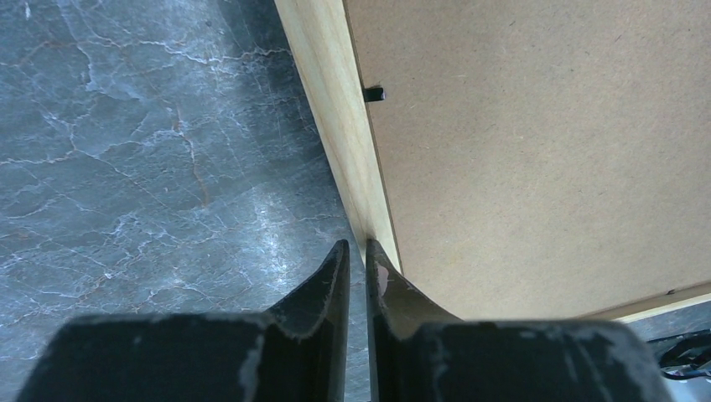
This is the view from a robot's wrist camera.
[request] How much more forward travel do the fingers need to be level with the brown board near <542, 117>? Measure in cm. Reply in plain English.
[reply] Measured along the approach axis, the fingertips are short of the brown board near <542, 117> by 2.5 cm.
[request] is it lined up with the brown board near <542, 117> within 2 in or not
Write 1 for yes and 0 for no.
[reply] 0
